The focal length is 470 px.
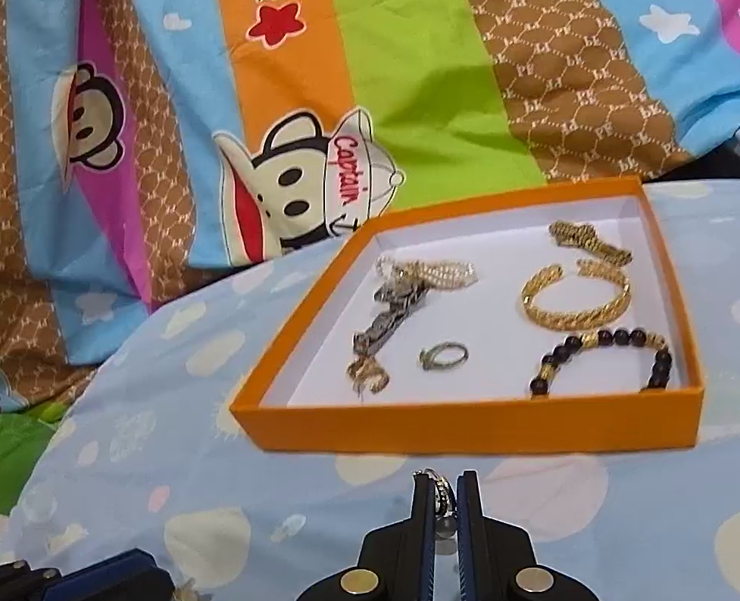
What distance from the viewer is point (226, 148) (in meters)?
0.495

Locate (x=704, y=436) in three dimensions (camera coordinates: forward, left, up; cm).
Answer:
(13.7, -12.4, -4.7)

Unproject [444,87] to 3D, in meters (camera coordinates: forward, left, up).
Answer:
(0.441, -0.067, 0.220)

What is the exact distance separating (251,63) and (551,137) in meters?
0.345

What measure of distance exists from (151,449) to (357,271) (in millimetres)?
192

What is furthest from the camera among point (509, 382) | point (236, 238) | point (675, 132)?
point (236, 238)

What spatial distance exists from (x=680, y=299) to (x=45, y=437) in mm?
690

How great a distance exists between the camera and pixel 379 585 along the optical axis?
69 mm

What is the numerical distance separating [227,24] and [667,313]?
0.559 m

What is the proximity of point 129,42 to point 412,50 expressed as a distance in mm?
439

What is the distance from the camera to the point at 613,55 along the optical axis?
0.384 m

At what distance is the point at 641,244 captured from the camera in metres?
0.257

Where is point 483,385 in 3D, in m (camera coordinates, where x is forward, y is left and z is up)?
(0.209, -0.052, -0.039)

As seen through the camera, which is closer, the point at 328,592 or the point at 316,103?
the point at 328,592

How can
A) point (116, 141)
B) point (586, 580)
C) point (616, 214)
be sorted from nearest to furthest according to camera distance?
point (586, 580) < point (616, 214) < point (116, 141)

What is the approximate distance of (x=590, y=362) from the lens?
19.4cm

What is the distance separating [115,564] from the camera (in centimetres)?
14.6

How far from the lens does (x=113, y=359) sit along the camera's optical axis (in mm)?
444

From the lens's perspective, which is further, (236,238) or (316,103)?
(236,238)

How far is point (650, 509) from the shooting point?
12.6 centimetres

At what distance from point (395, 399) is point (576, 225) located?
18.2 centimetres

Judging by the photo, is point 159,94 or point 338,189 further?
point 159,94

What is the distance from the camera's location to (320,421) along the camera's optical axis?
197 millimetres
